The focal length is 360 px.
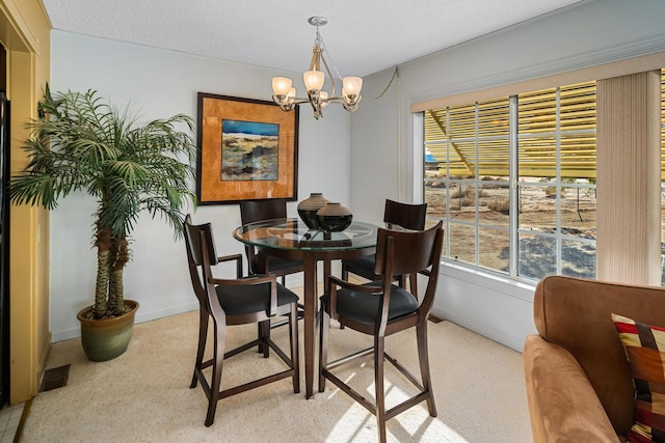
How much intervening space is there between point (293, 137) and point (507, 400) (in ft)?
10.3

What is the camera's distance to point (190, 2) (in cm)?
232

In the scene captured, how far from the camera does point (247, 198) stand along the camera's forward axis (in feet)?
12.3

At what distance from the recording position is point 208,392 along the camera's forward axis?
6.51ft

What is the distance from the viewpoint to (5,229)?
2064 millimetres

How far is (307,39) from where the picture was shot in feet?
9.72

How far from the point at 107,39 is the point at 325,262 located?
8.61 feet

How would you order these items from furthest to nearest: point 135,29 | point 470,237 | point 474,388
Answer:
1. point 470,237
2. point 135,29
3. point 474,388

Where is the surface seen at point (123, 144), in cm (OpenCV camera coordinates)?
(-151, -56, 257)

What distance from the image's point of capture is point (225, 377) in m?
2.36

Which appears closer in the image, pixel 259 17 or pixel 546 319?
pixel 546 319

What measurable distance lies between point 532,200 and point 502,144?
53cm

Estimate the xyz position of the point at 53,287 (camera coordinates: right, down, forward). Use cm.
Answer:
(-224, 53, 286)

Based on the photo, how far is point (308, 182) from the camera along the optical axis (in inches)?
166

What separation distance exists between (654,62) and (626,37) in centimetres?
25

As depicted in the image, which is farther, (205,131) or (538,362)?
(205,131)

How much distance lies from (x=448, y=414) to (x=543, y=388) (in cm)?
102

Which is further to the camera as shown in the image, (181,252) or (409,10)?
(181,252)

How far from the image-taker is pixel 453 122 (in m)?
3.38

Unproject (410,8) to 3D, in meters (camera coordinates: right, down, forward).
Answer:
(0.53, -1.44, 2.40)

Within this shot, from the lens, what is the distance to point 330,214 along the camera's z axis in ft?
7.81

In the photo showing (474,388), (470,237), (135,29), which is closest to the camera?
(474,388)

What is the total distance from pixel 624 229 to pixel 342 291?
1.77m
